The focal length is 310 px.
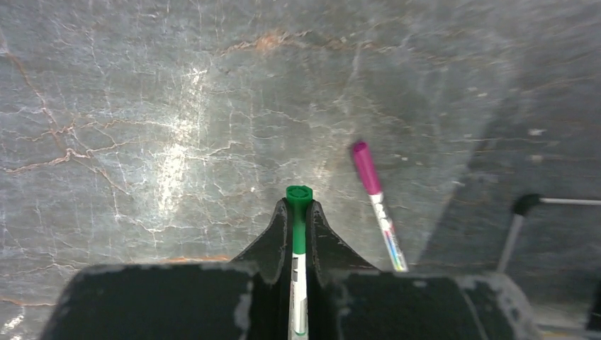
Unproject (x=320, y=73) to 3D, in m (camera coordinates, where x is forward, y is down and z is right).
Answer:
(0.213, -0.068, 0.010)

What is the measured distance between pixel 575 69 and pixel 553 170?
8.6cm

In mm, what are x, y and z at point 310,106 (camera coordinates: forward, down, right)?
(219, -46, 4)

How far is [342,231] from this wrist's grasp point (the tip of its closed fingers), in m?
0.118

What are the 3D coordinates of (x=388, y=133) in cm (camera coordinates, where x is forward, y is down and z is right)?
(23.5, -2.9, 6.4)

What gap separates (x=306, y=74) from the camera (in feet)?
0.694

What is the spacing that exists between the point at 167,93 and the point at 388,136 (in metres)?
0.160

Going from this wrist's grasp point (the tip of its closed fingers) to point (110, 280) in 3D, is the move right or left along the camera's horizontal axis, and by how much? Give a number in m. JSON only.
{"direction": "left", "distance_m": 0.020}

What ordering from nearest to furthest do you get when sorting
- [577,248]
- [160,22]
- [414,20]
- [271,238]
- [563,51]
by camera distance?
[271,238], [160,22], [414,20], [563,51], [577,248]

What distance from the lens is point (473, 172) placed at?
259 mm

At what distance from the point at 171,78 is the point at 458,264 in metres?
0.291

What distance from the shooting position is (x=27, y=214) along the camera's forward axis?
212 millimetres

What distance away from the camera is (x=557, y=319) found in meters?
0.340

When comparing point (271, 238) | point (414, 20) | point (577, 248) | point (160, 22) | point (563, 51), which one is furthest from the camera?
point (577, 248)

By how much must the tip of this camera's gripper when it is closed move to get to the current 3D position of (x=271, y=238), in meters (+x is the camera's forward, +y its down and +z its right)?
(-0.050, 0.003, -0.009)

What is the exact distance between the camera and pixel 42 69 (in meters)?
0.186

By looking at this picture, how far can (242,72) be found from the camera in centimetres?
20.4

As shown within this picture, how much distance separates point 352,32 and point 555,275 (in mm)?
325

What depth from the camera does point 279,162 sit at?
229 mm

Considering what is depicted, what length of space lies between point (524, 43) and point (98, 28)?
0.294 metres

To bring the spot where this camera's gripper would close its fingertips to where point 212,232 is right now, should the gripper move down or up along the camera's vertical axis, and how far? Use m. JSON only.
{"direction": "down", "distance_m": 0.029}

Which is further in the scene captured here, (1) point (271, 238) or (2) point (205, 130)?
(2) point (205, 130)

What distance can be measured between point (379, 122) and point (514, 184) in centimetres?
14.3

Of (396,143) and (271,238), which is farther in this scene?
(396,143)

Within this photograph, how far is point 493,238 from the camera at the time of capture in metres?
0.287

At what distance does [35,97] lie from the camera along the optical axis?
0.190m
